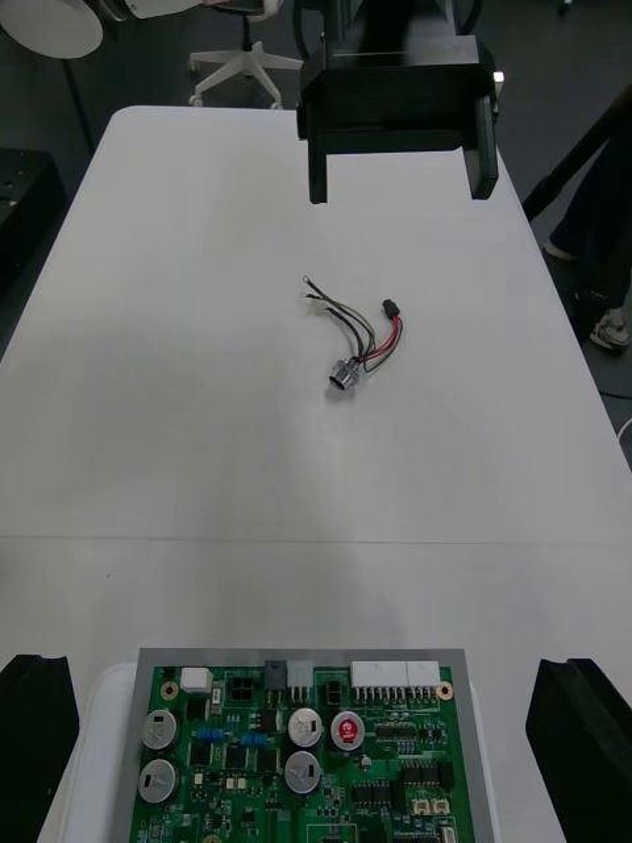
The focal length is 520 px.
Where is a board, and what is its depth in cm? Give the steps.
Position in the image: (229, 756)
Endpoints: (142, 752), (461, 752)
Apparent size = 461 - 142 = 319 px
Actual size ~ 16.7 cm
Distance = focal length * actual size / apparent size = 520 * 16.7 / 319 = 27.2 cm
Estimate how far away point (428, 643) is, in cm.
44.3
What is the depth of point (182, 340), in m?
0.639
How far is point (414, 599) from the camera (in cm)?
46.5
